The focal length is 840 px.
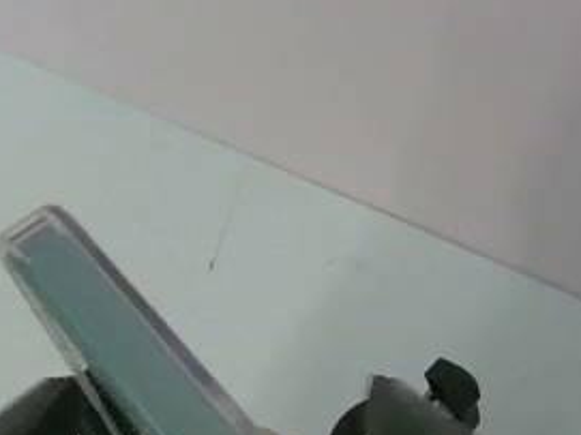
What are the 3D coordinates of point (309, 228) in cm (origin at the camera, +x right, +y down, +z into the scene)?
(0.9, 0.6, 42.1)

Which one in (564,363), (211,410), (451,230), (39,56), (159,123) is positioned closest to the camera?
(211,410)

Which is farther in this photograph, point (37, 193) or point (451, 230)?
point (37, 193)

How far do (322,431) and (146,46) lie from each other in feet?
0.686

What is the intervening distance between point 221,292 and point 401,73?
143 millimetres

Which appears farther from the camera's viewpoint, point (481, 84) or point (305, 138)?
point (305, 138)

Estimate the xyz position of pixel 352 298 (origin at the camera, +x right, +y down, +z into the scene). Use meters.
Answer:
(0.029, 0.038, 0.395)

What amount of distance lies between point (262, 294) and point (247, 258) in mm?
23

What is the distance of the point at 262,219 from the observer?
429 mm

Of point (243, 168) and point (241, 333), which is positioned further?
point (243, 168)

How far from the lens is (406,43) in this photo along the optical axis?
315 mm

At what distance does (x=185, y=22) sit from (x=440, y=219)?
0.147 m

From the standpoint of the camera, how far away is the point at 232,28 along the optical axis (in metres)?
0.371

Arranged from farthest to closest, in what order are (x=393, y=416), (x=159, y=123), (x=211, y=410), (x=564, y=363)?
(x=159, y=123)
(x=564, y=363)
(x=393, y=416)
(x=211, y=410)

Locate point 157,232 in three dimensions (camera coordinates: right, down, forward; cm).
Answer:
(-7.0, 0.8, 43.6)

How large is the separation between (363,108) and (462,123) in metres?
0.047

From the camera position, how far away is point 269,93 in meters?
0.392

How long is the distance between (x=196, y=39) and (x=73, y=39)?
0.342 feet

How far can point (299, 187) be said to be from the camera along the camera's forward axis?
1.423 feet

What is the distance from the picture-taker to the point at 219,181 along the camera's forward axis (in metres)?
0.448

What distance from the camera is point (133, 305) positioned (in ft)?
0.358

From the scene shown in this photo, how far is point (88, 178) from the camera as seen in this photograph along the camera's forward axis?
1.531ft

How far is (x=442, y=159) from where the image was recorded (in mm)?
353
